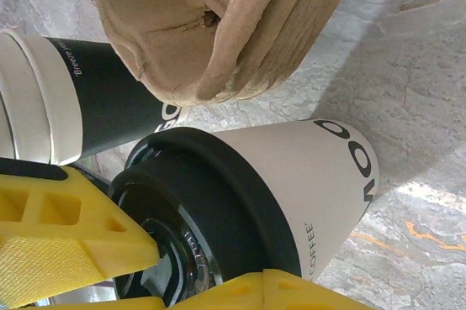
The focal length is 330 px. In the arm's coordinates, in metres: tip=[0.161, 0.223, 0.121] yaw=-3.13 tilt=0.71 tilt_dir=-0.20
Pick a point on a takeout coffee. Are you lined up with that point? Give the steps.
Takeout coffee: at (326, 186)
Going straight down, the gripper lands at: (309, 249)
Gap right in the image ~ -0.007 m, after correcting for the viewing angle (in raw pixels, the point is right of the landing spot)
Gap up in the image ~ 0.014 m
Image right, in the arm's axes = (cos(yaw), sin(yaw)) = (cos(-3.13), sin(-3.13)) = (-1.000, -0.012)
Image up, in the arm's axes = (-sin(yaw), cos(yaw)) = (0.012, -1.000)
Move = gap right * image right + gap up * image up = -0.007 * (-1.000, -0.012) + 0.014 * (0.012, -1.000) = (0.007, -0.014) m
New position = tip + move = (0.161, 0.223) + (0.007, -0.014) = (0.168, 0.209) m
Length of the move = sqrt(0.007**2 + (-0.014)**2) = 0.016 m
Lined up (within 0.02 m)? 0.016 < 0.02, so yes
